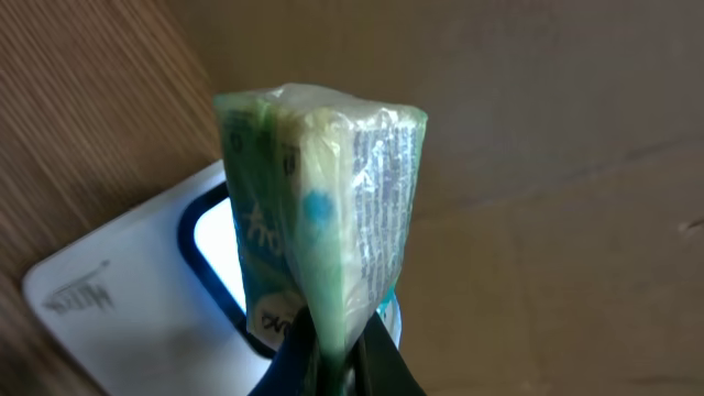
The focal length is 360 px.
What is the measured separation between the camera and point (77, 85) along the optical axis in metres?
0.172

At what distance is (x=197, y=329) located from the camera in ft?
0.397

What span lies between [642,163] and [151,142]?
9.90 inches

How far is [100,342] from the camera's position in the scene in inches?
4.83

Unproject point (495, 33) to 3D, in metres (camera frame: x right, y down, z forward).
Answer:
(0.073, -0.081, 0.177)

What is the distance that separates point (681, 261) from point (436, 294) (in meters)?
0.133

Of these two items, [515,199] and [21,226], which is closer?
[21,226]

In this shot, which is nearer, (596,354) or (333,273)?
(333,273)

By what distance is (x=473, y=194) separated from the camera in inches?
8.34

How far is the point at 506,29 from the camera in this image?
0.571ft

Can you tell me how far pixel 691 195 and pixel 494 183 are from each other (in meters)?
0.087

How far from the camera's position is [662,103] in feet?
0.522

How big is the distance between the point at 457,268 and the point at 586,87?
0.127m

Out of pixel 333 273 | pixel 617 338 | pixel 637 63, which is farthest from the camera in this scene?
pixel 617 338

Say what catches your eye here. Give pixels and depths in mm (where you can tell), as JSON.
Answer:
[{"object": "green wrapped packet", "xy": [319, 209]}, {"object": "cardboard backing", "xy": [550, 165], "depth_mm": 188}]

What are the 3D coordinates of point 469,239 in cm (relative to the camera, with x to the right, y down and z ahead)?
(7.5, 2.7, 22.3)

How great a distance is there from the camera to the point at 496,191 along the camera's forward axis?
206mm

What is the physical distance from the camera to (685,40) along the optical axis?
0.488 feet
